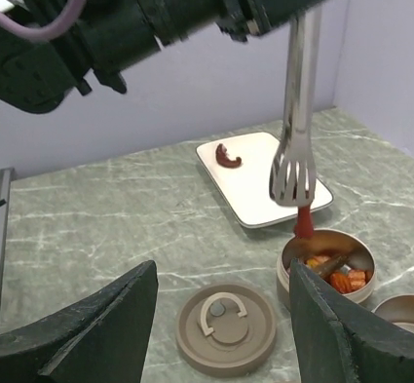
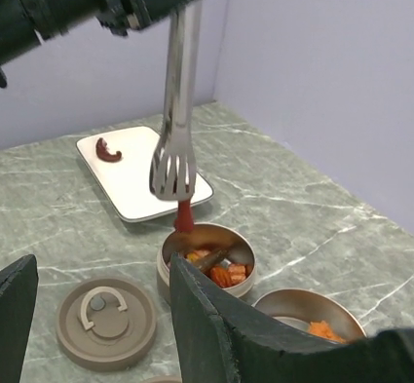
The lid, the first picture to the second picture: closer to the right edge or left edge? left edge
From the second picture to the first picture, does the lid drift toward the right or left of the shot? right
